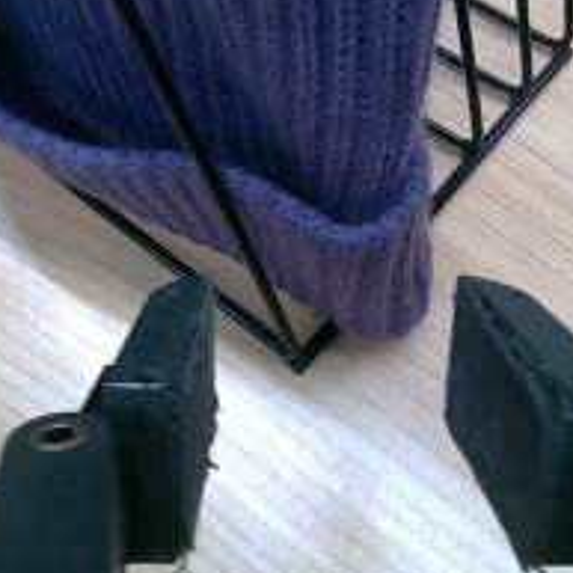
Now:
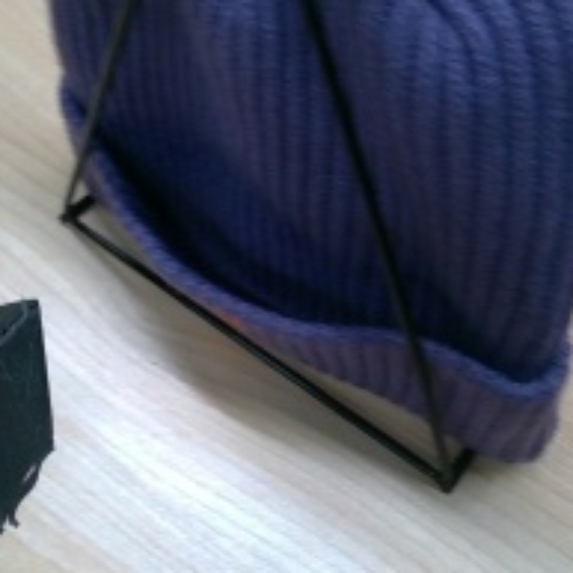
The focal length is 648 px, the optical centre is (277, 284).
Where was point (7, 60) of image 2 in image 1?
out of view
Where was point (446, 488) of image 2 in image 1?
[297, 367]
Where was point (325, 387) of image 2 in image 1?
[169, 245]
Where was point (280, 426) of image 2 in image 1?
[106, 289]
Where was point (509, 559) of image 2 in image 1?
[360, 453]
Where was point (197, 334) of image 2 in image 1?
[24, 179]
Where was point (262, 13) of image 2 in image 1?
out of view
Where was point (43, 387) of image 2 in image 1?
on the gripper
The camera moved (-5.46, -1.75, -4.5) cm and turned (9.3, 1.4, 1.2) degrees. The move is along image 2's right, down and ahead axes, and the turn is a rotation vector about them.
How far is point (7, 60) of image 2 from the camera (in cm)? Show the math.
Match in image 1: out of view, so can't triangulate
Depth by eye ~ 34.7 cm
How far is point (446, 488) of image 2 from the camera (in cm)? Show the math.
Match in image 1: (297, 367)
Lens distortion: small
Without the rotation = (297, 367) rotated by (-9.3, -1.4, -1.2) degrees = (284, 477)
Shift in x = 284 - 446 = -162 px
Pixels from centre = 284 - 277 = 7 px
Depth = (focal length * move right - pixels from centre * move ahead) / shift = (648 * (-5.46) - 7 * (-4.5)) / (-162) = (-3538.08 - (-31.5)) / (-162) = -3506.58 / (-162) = 21.6 cm
